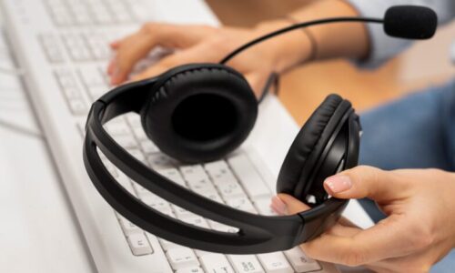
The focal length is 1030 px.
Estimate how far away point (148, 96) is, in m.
0.644
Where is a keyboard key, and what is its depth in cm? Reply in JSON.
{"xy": [248, 176], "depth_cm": 66.7}
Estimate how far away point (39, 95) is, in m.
0.721
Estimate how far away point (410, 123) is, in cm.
89.0
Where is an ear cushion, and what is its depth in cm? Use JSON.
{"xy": [199, 112], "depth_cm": 66.9}
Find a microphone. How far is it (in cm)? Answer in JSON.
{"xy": [392, 25], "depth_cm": 69.5}
